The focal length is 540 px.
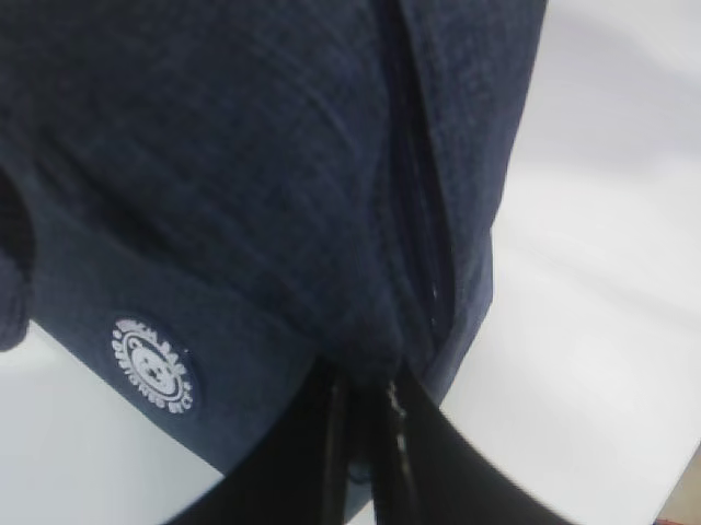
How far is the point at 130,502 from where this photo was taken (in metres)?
0.224

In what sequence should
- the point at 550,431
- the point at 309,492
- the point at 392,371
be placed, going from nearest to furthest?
the point at 309,492
the point at 392,371
the point at 550,431

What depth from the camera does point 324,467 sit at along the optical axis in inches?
2.89

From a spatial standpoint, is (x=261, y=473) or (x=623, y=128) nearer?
(x=261, y=473)

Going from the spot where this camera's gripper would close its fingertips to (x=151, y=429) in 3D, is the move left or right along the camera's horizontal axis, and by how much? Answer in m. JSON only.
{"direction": "left", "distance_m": 0.089}

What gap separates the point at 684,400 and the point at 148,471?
0.775 feet

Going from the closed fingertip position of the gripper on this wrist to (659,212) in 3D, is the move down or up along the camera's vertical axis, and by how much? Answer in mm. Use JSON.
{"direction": "up", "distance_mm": 48}

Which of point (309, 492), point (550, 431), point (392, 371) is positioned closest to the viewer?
point (309, 492)

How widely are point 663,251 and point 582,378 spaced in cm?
8.3

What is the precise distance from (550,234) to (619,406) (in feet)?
0.286

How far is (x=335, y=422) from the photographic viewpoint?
0.281 feet

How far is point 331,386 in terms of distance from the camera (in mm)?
96

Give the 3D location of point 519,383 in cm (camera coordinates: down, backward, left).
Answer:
(6.3, -24.5, -7.7)

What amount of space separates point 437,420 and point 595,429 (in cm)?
18.5

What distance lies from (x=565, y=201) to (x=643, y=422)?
0.371 ft

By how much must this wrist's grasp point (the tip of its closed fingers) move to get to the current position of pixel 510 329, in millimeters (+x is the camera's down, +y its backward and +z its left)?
(9, -136, -74)

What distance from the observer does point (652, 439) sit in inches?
9.29

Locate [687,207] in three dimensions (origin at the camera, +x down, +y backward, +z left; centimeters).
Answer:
(-2.0, -28.6, -17.7)

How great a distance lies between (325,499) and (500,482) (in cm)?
2.2

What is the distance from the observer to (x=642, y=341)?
255 mm

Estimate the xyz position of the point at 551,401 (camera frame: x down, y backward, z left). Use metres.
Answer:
(0.070, -0.242, -0.089)

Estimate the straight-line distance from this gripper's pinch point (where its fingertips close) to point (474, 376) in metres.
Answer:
0.140

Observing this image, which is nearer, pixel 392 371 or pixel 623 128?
pixel 392 371

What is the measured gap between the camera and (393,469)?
7.3 centimetres

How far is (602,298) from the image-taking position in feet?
0.865

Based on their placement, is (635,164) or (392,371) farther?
(635,164)

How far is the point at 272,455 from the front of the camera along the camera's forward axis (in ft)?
0.250
